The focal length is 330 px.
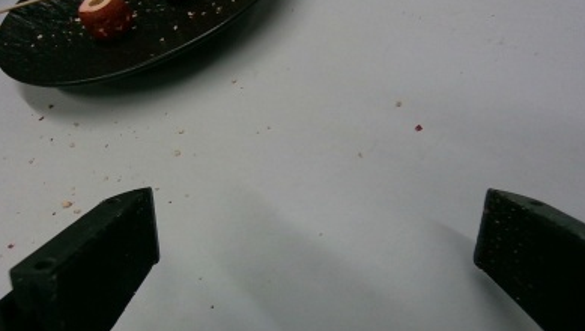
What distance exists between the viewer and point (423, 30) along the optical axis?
0.17 meters

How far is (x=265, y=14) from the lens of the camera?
8.12 inches

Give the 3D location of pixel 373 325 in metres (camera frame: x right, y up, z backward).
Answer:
(0.024, -0.048, -0.097)

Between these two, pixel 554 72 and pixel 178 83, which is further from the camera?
pixel 178 83

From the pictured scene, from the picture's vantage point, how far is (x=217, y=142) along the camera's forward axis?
15.2 centimetres

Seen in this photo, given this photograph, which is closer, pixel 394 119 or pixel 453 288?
pixel 453 288

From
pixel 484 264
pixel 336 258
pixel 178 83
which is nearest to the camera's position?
pixel 484 264

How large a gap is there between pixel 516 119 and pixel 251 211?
109 millimetres

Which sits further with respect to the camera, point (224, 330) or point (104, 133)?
point (104, 133)

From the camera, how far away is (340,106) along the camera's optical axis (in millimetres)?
150

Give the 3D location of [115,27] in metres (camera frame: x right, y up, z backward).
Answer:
(-0.111, 0.086, -0.201)

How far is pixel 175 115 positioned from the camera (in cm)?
16.9

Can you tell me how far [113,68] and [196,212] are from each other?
95 millimetres

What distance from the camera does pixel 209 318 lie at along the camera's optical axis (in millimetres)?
107

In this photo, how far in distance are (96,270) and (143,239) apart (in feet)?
0.06

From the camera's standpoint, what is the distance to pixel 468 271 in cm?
10.1

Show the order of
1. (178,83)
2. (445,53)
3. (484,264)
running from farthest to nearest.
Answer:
(178,83), (445,53), (484,264)

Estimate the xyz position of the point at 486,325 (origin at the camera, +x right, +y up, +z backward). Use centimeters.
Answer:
(5.5, -4.5, -9.2)

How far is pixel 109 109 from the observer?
0.600 feet

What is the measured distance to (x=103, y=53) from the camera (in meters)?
0.20

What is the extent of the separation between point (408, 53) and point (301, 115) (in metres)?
0.06

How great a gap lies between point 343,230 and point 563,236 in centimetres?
6.4

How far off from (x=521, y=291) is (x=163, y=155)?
0.468 feet
